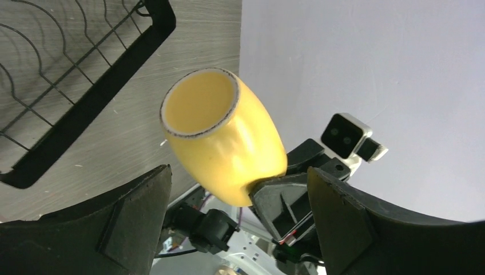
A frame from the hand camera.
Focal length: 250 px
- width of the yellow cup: 91 mm.
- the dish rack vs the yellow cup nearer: The yellow cup.
